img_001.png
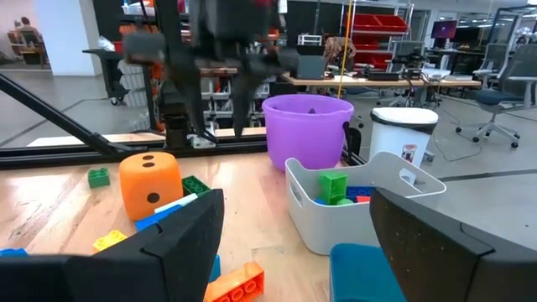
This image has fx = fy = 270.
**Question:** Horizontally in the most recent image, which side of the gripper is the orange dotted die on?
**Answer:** left

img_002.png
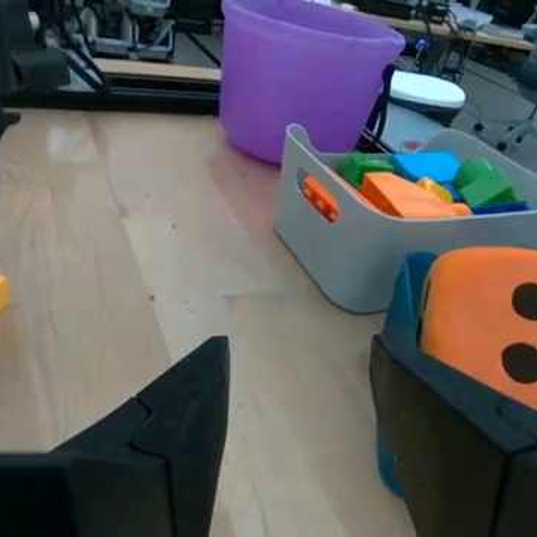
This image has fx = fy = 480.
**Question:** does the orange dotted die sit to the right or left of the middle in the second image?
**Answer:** right

